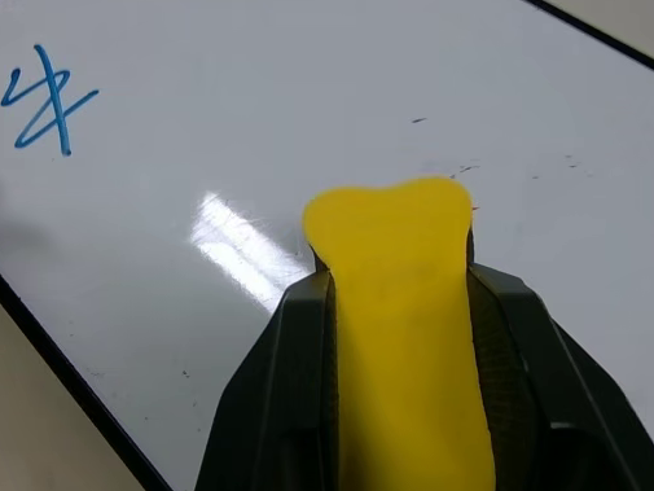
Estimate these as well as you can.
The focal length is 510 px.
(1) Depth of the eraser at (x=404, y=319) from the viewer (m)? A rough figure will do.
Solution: 0.10 m
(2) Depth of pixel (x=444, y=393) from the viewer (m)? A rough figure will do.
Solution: 0.09 m
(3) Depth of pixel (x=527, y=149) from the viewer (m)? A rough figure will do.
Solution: 0.16 m
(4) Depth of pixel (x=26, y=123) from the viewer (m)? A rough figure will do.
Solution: 0.18 m
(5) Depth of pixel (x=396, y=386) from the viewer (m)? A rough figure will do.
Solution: 0.09 m
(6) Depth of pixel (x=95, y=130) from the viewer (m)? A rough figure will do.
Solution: 0.18 m
